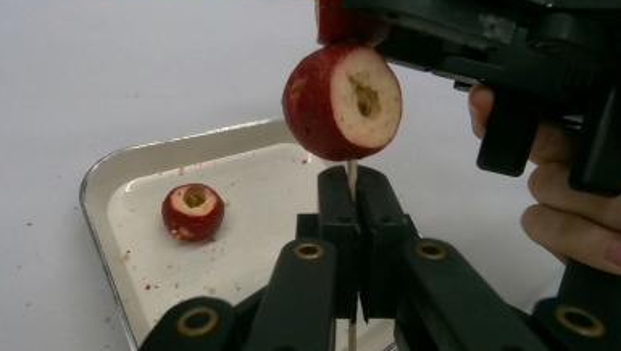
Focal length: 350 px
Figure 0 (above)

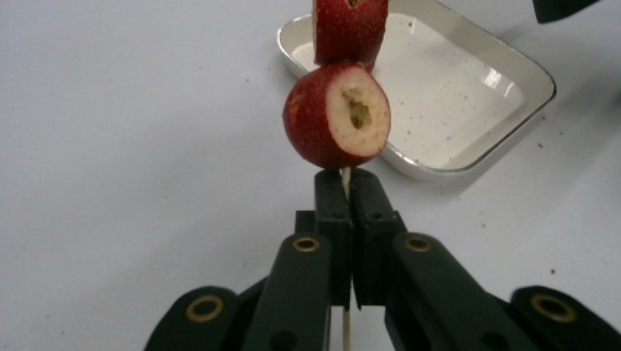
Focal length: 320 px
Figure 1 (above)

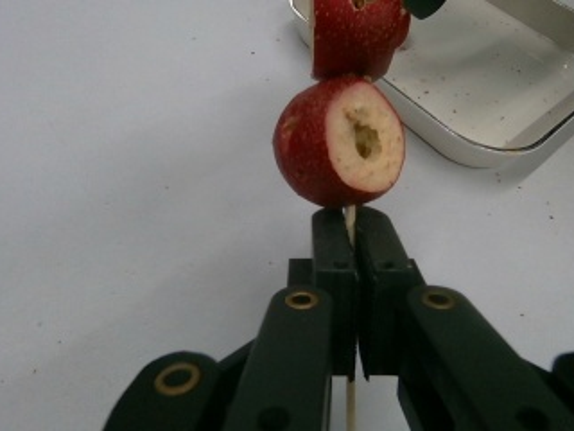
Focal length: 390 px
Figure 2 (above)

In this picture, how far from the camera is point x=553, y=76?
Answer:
21.0 cm.
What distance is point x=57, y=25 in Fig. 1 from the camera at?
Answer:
21.4 cm.
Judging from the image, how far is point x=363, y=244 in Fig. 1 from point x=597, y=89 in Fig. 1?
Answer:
28.7 cm.
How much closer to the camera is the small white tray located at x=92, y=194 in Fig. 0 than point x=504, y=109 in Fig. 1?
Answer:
4.9 cm.
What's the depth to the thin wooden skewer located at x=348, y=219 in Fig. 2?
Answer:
9.3 cm.
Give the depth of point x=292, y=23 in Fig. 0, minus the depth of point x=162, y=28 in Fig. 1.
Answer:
16.8 cm.
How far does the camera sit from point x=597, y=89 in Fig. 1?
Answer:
24.7 cm.
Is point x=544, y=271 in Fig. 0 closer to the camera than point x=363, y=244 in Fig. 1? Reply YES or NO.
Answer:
NO.
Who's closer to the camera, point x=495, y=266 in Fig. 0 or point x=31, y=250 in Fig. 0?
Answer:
Point x=31, y=250 in Fig. 0.
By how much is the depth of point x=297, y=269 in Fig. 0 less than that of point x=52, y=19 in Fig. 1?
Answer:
15.3 cm.
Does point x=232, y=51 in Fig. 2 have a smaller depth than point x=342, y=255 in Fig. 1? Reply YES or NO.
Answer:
NO.
